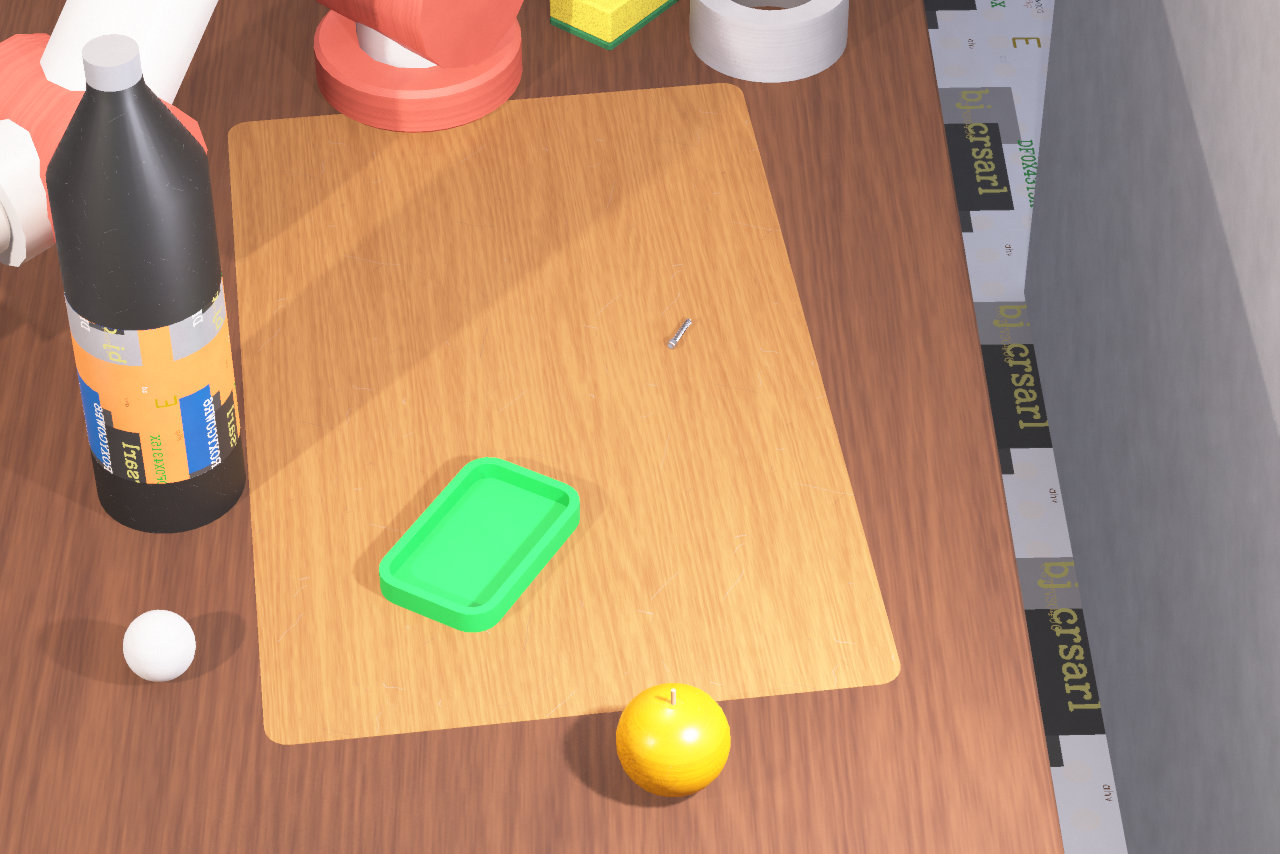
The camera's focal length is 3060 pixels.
depth from camera for the bottle at pixel x=145, y=301
[1] 38 centimeters
[2] 18 centimeters
[3] 79 centimeters
[4] 167 centimeters
4
Who is nearer to the camera, point x=555, y=1 or the tray at pixel x=479, y=544?
[1] the tray at pixel x=479, y=544
[2] point x=555, y=1
1
The ball at pixel x=159, y=645 vs point x=358, y=107: is the first one nearer the camera?
[1] Yes
[2] No
1
Guess how far the bolt at pixel x=678, y=335 is from the lens.
[1] 191 centimeters
[2] 727 centimeters
[3] 373 centimeters
1
what is distance of point x=635, y=763 to the camera
[1] 161 centimeters
[2] 52 centimeters
[3] 92 centimeters
1
Which one is more distant from the lens: point x=26, y=84 or point x=753, y=63?
[1] point x=753, y=63
[2] point x=26, y=84
1
Please tell me the depth of point x=384, y=88 as seen from the camera.
[1] 128 centimeters
[2] 206 centimeters
2
I'm checking: point x=44, y=25 further than 460 centimeters from the camera?
[1] No
[2] Yes
1
